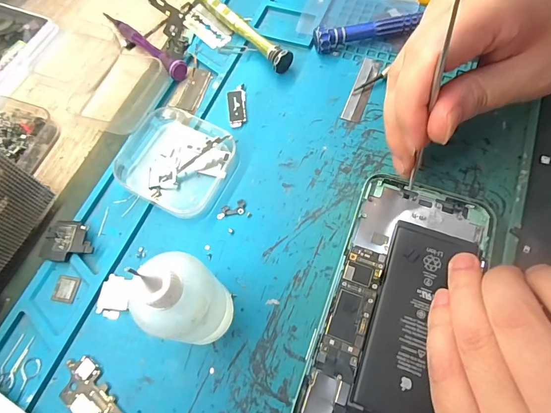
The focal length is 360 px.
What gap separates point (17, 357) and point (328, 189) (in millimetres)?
199

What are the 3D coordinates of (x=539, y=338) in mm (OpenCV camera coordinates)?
(96, 48, 133)

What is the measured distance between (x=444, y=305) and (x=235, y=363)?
108 mm

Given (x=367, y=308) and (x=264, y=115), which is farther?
(x=264, y=115)

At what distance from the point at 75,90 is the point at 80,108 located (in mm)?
19

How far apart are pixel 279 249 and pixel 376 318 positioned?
6.4cm

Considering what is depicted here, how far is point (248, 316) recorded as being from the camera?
0.19 meters

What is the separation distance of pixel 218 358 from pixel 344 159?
5.51 inches

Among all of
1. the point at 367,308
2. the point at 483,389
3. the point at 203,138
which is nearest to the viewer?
the point at 483,389

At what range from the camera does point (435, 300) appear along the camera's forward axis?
0.600ft

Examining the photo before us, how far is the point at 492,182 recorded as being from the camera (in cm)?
22.0

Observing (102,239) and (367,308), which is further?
(102,239)

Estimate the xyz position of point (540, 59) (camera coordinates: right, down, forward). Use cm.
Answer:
(11.9, -6.6, 16.5)

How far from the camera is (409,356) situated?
178mm

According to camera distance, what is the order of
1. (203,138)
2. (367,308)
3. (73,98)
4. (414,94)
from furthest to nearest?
(73,98)
(203,138)
(367,308)
(414,94)

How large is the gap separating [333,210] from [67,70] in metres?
0.24

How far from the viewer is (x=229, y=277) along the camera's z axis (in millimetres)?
204

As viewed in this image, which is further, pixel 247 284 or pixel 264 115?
pixel 264 115

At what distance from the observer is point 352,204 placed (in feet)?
0.72

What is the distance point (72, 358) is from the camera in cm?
18.7

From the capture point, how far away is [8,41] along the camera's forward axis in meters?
0.29

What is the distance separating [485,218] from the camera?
20.7cm

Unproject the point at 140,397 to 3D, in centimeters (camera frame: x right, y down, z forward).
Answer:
(-6.9, 9.8, 18.0)
